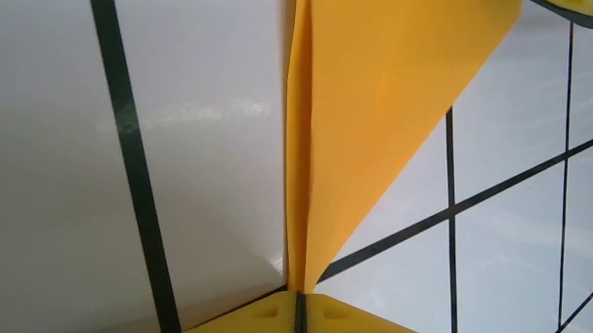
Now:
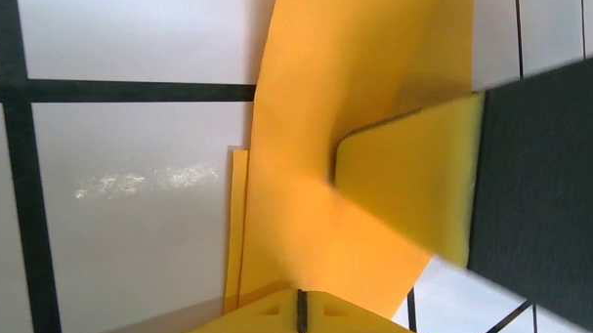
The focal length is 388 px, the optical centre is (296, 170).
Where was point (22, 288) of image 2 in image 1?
[86, 1]
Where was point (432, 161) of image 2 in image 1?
out of view
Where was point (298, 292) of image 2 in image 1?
on the gripper
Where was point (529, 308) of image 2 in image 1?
[562, 163]
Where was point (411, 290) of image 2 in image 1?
[450, 110]
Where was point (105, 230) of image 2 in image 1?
out of view
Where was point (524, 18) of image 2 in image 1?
out of view
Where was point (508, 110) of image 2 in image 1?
out of view
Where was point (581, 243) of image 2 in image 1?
out of view
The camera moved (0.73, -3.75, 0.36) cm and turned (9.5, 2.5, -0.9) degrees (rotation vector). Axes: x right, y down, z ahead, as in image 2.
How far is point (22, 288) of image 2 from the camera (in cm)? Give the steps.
Same point in image 1: (86, 1)
Lens distortion: small
With the camera's turn undone = (86, 1) rotated by (-9.5, -2.5, 0.9) degrees = (78, 67)
Shift in y = 67 - 288 = -221 px
Pixels from centre = 67 - 170 = -103 px
Depth = (focal length * move down - pixels from centre * move ahead) / shift = (388 * (-3.75) - (-103) * 0.36) / (-221) = (-1455 - (-37.08)) / (-221) = -1417.92 / (-221) = 6.4 cm
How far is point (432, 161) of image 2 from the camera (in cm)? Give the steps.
Same point in image 1: out of view, so can't triangulate
Depth ~ 7.9 cm
